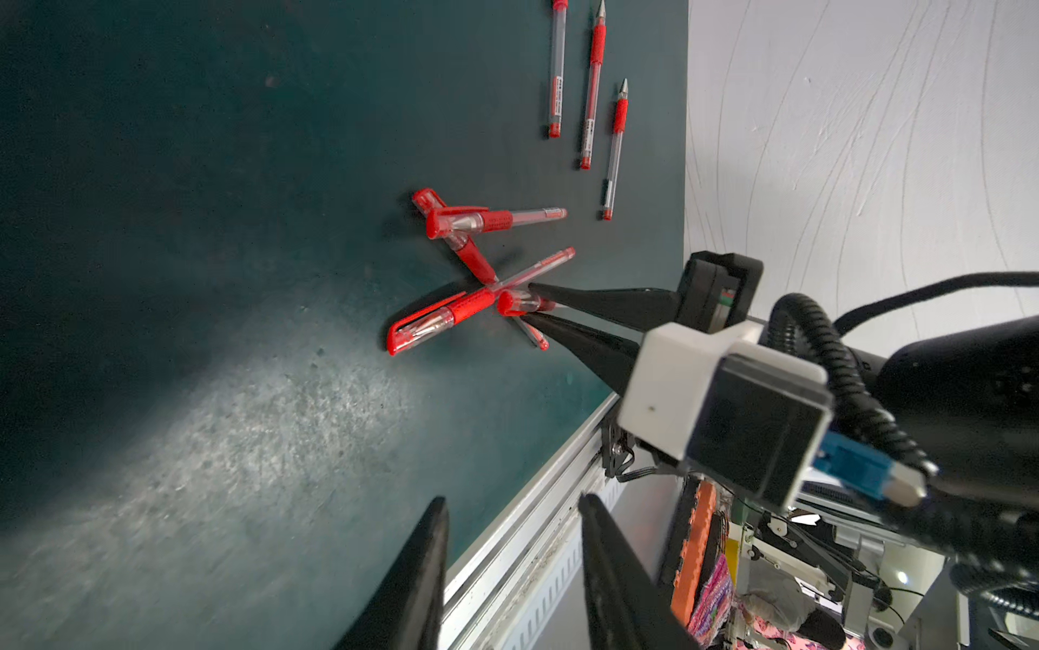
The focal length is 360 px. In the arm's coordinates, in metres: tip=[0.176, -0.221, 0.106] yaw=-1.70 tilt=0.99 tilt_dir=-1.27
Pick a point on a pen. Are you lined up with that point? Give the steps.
Pen: at (622, 98)
Where the gripper would land, going straight down: (323, 425)
Error right in the image ≈ 0.302 m
Error up in the image ≈ 0.218 m
Image right, in the arm's axes = (cos(yaw), sin(yaw)) = (cos(-1.70), sin(-1.70)) = (-0.129, -0.992)
Image up, in the arm's axes = (-sin(yaw), cos(yaw)) = (0.992, -0.129)
Move = error right * image right + error up * image up = 0.302 * (-0.129, -0.992) + 0.218 * (0.992, -0.129) = (0.177, -0.328) m
New position = tip + move = (0.176, -0.221) + (0.177, -0.328) = (0.353, -0.549) m
Distance to move = sqrt(0.177^2 + (-0.328)^2) = 0.373 m
Lined up (within 0.02 m)? 0.373 >= 0.02, so no
